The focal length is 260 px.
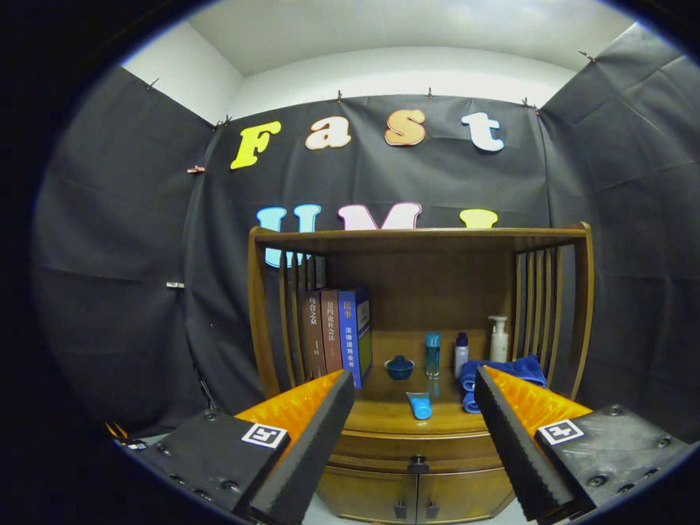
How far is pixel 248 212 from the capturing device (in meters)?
1.24

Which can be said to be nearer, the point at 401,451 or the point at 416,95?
the point at 401,451

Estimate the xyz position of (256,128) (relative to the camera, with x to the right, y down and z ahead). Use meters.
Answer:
(-0.637, -0.920, 1.334)

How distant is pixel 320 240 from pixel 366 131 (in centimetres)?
109.7

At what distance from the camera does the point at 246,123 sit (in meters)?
1.35

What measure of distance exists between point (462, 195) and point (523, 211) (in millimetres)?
311

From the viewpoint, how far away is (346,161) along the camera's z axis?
3.976 ft

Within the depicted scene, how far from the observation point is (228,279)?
1195 millimetres

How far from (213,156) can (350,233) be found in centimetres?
146.2

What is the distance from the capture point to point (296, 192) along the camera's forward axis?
122.0cm

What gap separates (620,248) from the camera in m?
0.56

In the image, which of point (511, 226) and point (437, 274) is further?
point (511, 226)

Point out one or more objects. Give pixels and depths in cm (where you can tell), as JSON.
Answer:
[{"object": "closed wooden drawer", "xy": [416, 448], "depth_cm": 33.4}, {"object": "glossy wooden countertop", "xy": [383, 417], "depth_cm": 41.6}, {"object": "round dark-blue lidded pot", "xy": [398, 367], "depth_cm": 57.7}, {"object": "slim teal bottle", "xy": [432, 354], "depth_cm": 57.8}, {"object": "shelved hutch", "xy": [419, 244]}, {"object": "white pump dispenser", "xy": [498, 339], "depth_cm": 54.5}]

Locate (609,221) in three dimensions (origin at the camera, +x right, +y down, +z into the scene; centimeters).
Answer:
(100.0, -20.1, 63.1)

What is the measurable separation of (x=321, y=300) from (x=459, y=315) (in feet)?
1.25

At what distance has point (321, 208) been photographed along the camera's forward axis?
118.4 centimetres

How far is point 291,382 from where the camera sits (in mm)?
498

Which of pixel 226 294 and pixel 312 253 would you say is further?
pixel 226 294
